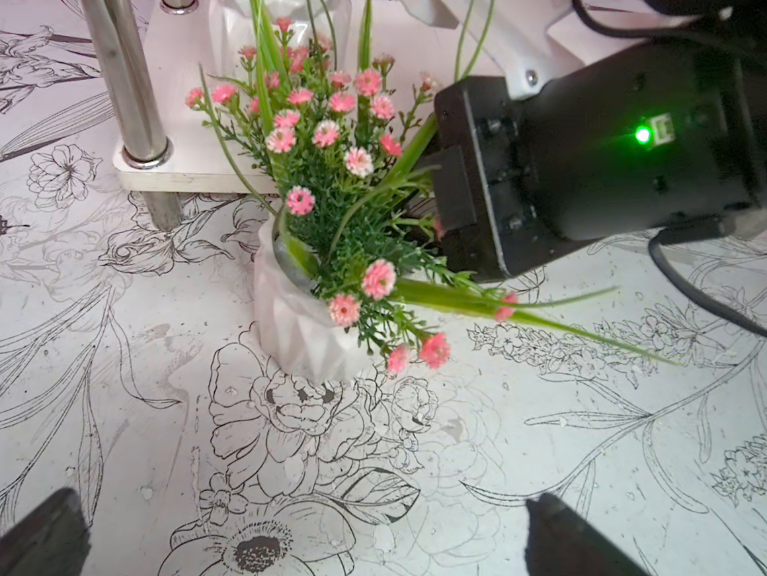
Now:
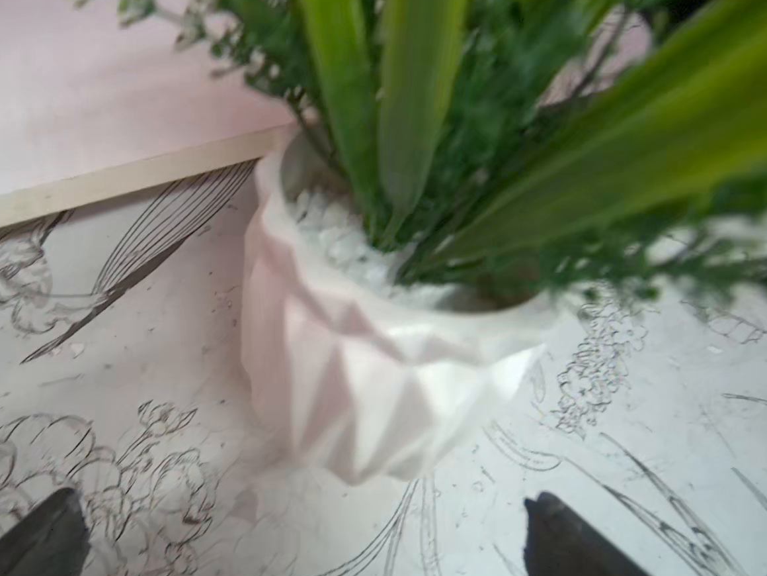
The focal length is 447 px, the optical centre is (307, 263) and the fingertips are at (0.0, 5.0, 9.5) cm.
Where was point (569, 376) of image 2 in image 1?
[736, 456]
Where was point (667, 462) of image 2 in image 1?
out of view
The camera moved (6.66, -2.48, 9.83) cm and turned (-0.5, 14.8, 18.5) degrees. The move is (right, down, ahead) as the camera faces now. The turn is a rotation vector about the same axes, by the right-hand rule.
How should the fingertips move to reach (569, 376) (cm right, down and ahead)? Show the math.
Match in image 1: (736, 456)
Lens distortion: small, but non-square pixels can throw off triangulation
Depth by eye ~ 22.8 cm
Right of the camera ~ 13.5 cm
Down from the camera ~ 5.4 cm
Offset = (right, down, depth) - fingertips = (13.5, 5.4, 22.8) - (0.0, 5.0, 9.5) = (13.5, 0.4, 13.3) cm
Would the fingertips close on that exact spot? no
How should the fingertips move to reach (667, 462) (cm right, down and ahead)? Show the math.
Match in image 1: out of view, so can't triangulate
Depth by eye ~ 21.0 cm
Right of the camera ~ 17.0 cm
Down from the camera ~ 8.8 cm
Offset = (right, down, depth) - fingertips = (17.0, 8.8, 21.0) - (0.0, 5.0, 9.5) = (17.0, 3.8, 11.5) cm
Would the fingertips close on that exact spot? no
